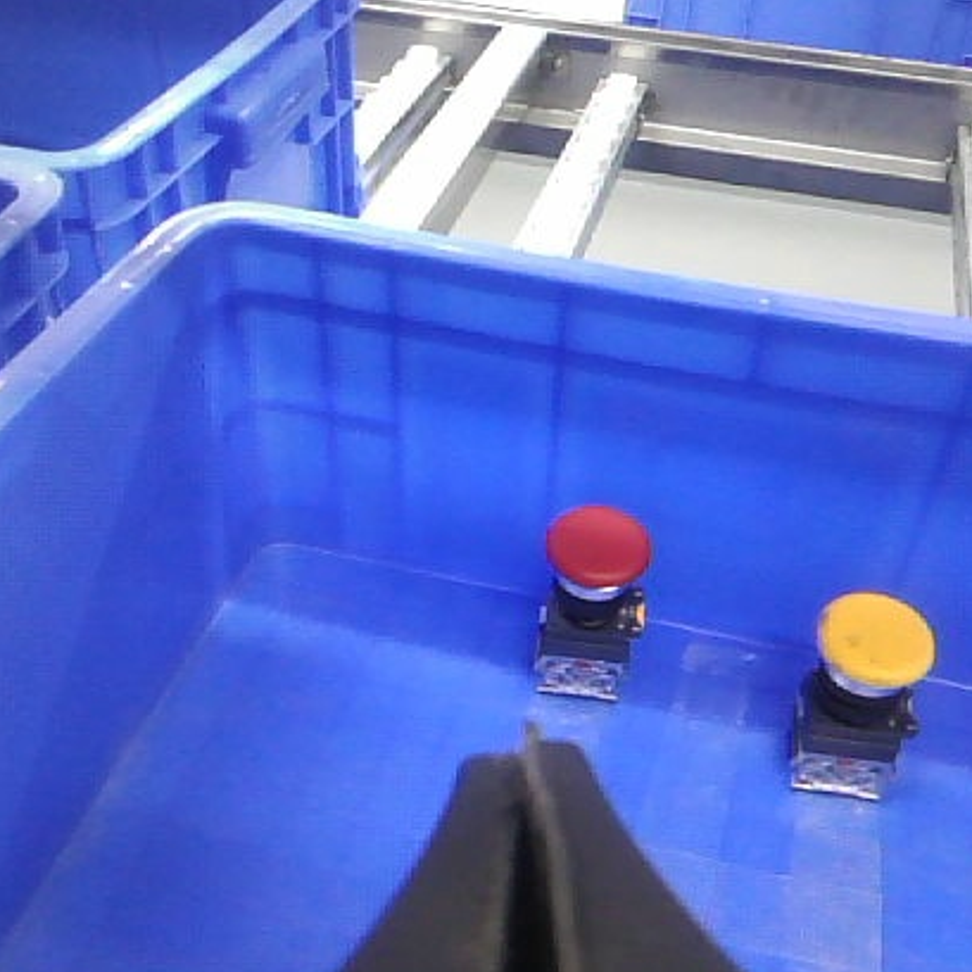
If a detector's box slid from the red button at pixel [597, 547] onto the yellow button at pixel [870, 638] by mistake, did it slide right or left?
Right.
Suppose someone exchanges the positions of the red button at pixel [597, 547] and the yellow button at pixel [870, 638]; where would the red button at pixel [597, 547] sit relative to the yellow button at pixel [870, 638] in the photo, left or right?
Right.
